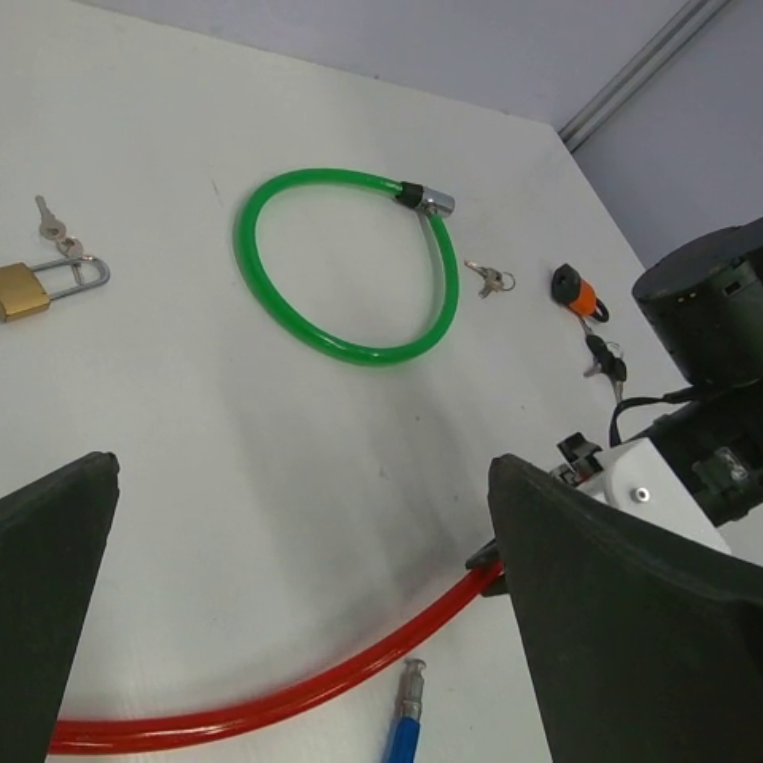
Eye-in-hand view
<question>Left or right of the gripper: the padlock at pixel column 13, row 290? Return JSON.</question>
<answer>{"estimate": "left"}</answer>
<question>Along the gripper's forward direction, how far do the fingertips have left to the padlock at pixel column 13, row 290, in inches? Return JSON.</question>
<answer>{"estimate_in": 6.8}</answer>
